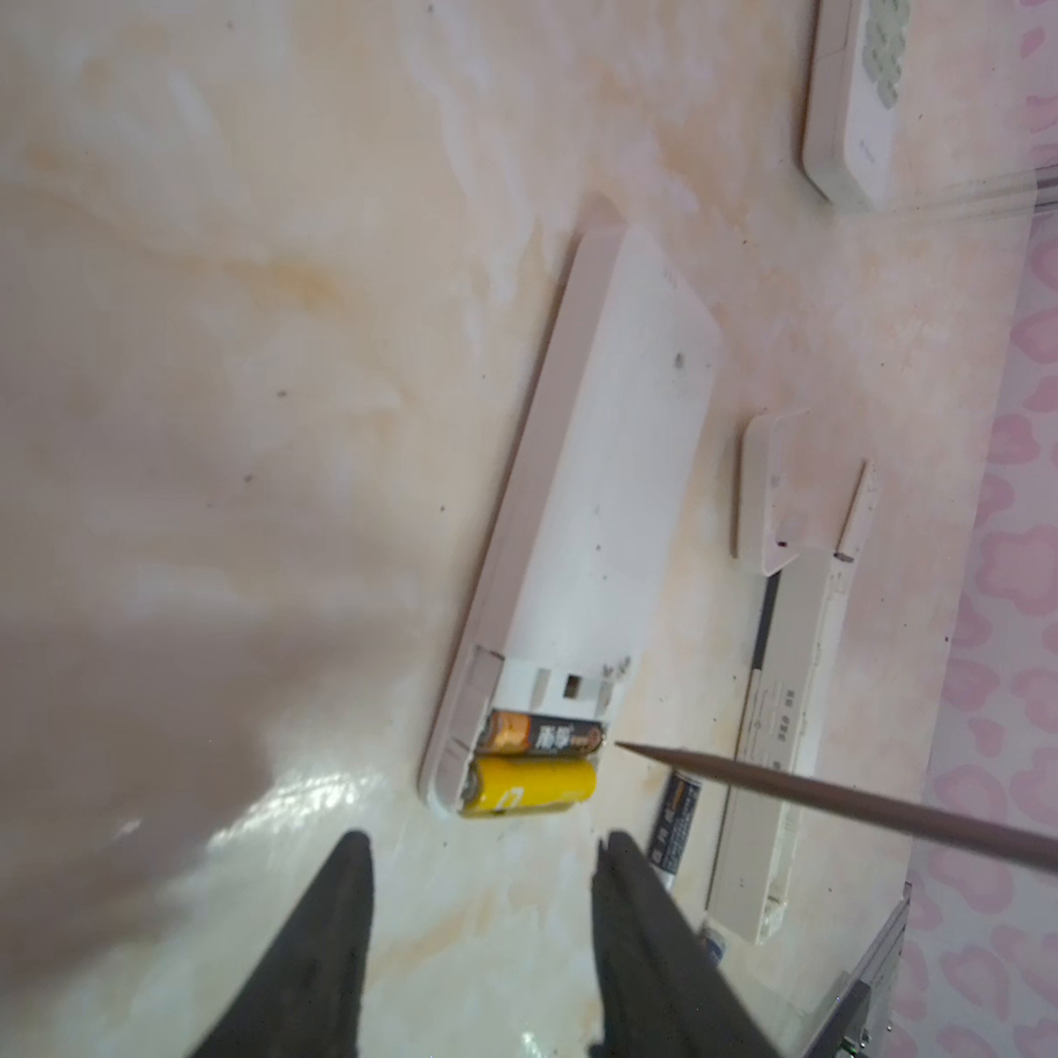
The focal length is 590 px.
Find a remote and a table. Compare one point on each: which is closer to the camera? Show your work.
Remote: at (592, 479), depth ~ 12.8 cm
Table: at (24, 458), depth ~ 7.4 cm
Depths: 7.4 < 12.8
Closer: table
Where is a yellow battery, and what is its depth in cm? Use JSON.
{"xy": [534, 784], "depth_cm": 13.5}
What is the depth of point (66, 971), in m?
0.085
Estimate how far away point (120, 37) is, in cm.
7.5
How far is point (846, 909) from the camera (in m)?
0.450
